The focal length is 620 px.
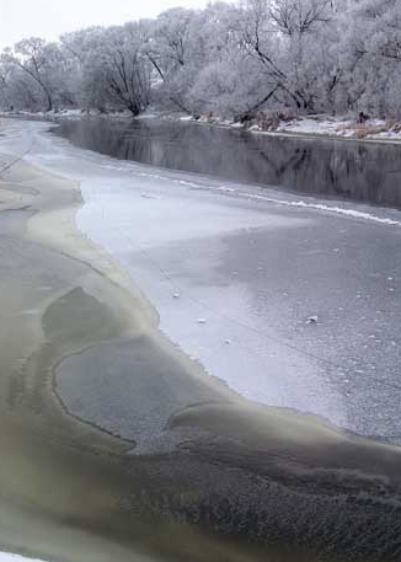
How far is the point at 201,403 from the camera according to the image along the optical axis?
5.55 meters

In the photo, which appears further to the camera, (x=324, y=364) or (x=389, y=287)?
(x=389, y=287)

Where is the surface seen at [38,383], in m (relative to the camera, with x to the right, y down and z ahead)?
(-1.56, 0.99, 6.09)

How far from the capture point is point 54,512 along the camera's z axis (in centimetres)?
423

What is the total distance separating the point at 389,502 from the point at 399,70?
36.1 m

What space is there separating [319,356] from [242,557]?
291 cm

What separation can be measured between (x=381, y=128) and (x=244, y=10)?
17.2m

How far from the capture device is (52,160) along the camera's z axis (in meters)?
26.0

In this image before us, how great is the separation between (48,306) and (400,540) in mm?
5566

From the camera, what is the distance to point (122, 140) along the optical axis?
37903mm

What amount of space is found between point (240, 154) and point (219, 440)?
24396 millimetres

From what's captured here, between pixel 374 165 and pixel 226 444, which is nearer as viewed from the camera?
pixel 226 444

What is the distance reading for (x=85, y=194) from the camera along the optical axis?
16.8 m

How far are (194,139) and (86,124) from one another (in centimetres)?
2481

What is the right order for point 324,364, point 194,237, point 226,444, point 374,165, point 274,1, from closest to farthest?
point 226,444, point 324,364, point 194,237, point 374,165, point 274,1

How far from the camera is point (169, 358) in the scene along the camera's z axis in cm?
644

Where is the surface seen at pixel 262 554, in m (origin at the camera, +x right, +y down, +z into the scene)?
(0.37, 1.63, 3.72)

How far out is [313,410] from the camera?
17.5 ft

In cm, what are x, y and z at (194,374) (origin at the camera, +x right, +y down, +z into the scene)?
(-5, 91, 606)

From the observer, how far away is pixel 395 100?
118 feet

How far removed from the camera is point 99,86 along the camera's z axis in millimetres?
74197

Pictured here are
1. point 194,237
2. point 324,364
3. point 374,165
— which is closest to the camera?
point 324,364

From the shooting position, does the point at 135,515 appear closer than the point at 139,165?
Yes
